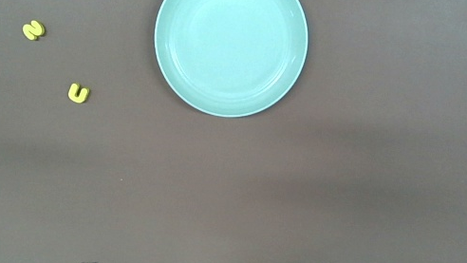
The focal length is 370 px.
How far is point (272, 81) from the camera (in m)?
0.507
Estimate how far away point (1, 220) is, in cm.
57.0
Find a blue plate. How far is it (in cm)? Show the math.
Pixel: (231, 31)
Opposite edges: (155, 37), (307, 37)
Apparent span = 307 - 155 = 152 px
Real span ≈ 19.7 cm
Depth = focal length * real span / apparent span = 370 * 19.7 / 152 = 48.0 cm
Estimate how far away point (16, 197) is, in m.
0.559
